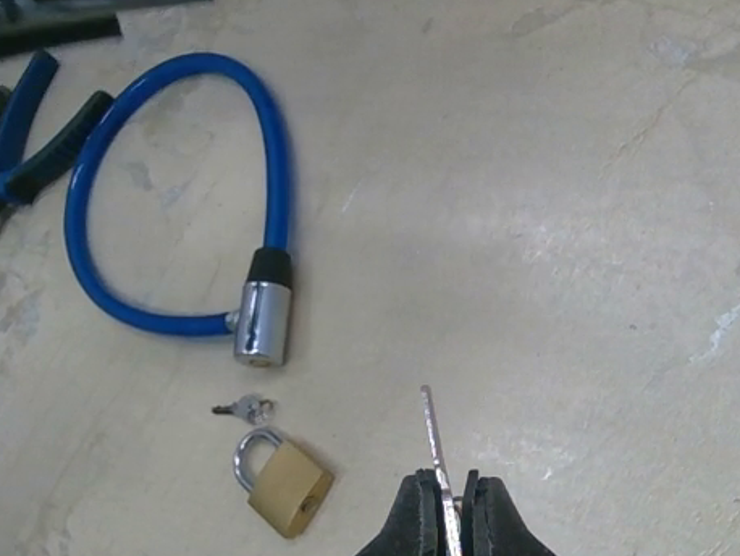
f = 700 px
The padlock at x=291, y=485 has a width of 4 cm.
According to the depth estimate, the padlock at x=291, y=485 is 33 cm from the camera.
